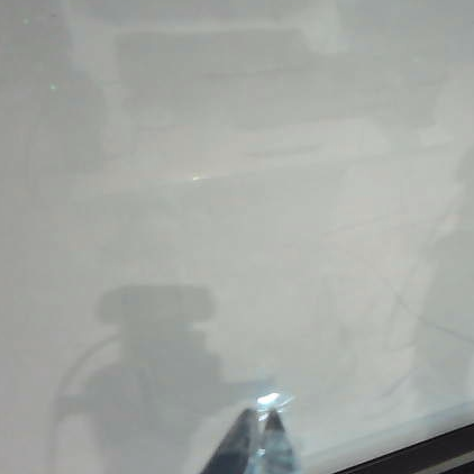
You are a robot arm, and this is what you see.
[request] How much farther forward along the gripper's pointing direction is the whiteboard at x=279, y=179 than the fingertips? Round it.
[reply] 31 centimetres
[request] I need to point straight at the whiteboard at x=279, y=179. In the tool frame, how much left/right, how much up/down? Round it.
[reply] left 2 centimetres; down 9 centimetres
